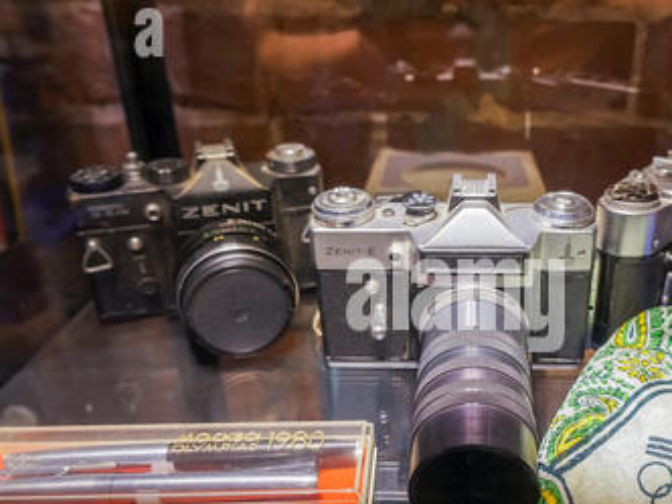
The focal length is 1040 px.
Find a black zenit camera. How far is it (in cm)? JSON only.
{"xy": [201, 241], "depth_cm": 56.9}
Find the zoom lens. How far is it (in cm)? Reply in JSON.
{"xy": [472, 413], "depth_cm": 42.9}
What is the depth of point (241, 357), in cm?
60.2
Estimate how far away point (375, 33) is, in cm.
64.1
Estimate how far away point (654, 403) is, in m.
0.493
